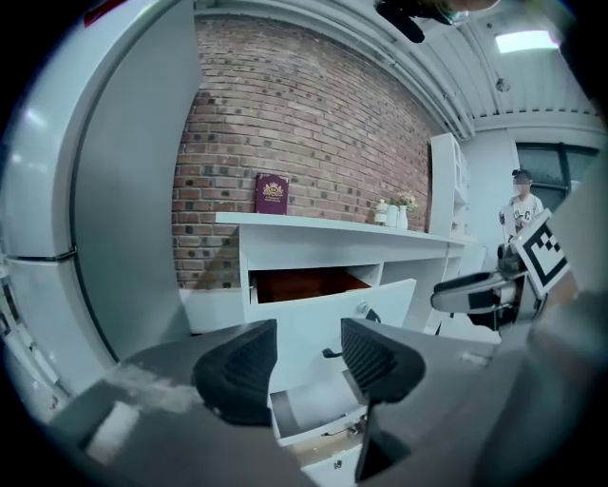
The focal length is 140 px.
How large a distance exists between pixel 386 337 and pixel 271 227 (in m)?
0.204

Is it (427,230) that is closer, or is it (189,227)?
(189,227)

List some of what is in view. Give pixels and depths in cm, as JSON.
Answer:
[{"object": "book", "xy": [273, 193], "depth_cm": 66.7}]

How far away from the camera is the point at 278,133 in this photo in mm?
649

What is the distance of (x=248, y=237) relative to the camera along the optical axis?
212mm

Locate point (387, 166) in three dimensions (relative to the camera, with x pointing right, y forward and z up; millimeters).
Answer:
(631, 965, 639)

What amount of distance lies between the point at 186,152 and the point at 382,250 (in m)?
0.922

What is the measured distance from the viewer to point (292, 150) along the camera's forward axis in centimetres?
69.6

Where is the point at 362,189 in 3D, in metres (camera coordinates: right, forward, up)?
(0.379, 0.916, 0.398)

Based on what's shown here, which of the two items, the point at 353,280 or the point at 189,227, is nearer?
the point at 353,280

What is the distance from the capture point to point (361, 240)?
0.956ft

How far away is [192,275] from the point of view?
2.072 ft

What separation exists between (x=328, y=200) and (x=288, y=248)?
0.681 meters

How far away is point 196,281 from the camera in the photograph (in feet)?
2.112

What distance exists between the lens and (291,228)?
234mm

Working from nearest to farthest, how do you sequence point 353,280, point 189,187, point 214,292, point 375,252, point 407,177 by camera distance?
point 375,252 < point 353,280 < point 189,187 < point 214,292 < point 407,177

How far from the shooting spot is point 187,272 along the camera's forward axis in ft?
2.034

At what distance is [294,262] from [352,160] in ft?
2.976
